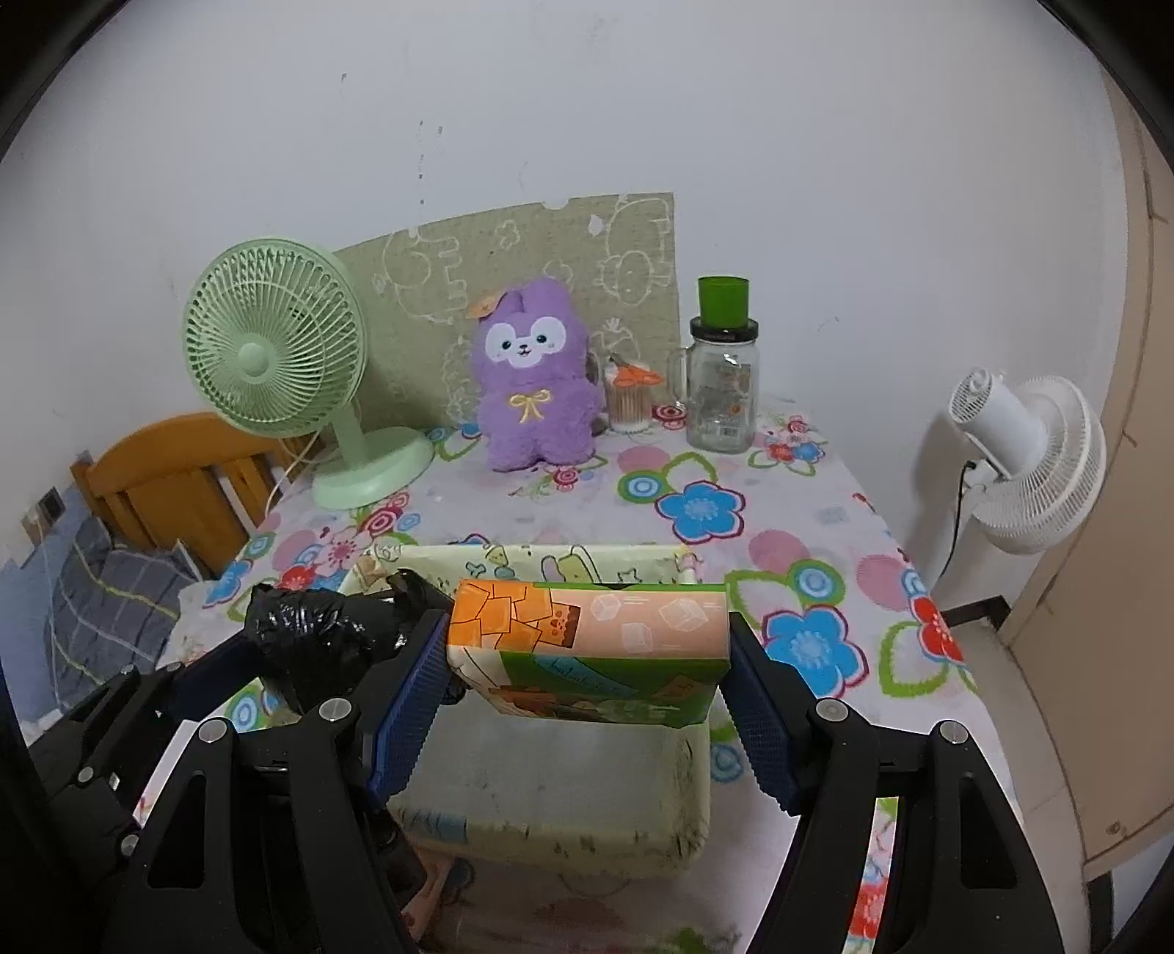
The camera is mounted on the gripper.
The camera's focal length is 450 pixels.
Prompt: In this image, would the purple plush be right or left of the green desk fan?
Response: right

Prompt: i need to know: does the green desk fan go farther from the camera or closer to the camera when it's moved to the purple plush?
Response: farther

Prompt: Is the purple plush too wide to fit between the fingers when they open to 20 centimetres? Answer yes or no.
Response: no

